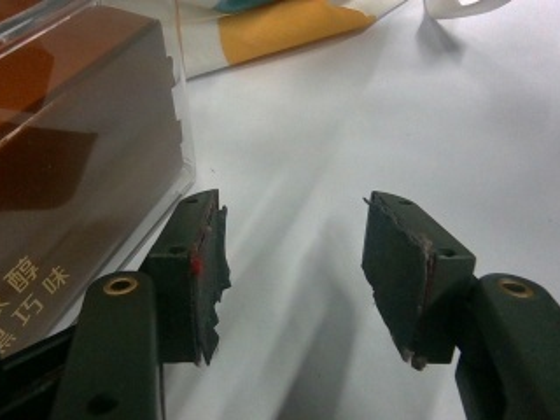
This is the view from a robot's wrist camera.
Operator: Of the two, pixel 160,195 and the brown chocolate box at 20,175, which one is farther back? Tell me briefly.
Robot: Of the two, pixel 160,195 and the brown chocolate box at 20,175, the farther is pixel 160,195.
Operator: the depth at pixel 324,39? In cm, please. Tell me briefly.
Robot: The z-distance from the camera to pixel 324,39 is 20.9 centimeters.
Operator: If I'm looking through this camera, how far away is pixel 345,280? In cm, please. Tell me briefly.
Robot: Along the camera's viewing axis, pixel 345,280 is 12.6 centimeters out.
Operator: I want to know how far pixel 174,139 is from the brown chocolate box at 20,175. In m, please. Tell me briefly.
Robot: Pixel 174,139 and the brown chocolate box at 20,175 sit about 0.055 meters from each other.
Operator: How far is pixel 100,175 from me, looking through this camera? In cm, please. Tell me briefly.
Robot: Seen from the camera, pixel 100,175 lies at a depth of 9.4 centimeters.
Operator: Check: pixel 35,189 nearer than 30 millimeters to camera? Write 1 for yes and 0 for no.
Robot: 0
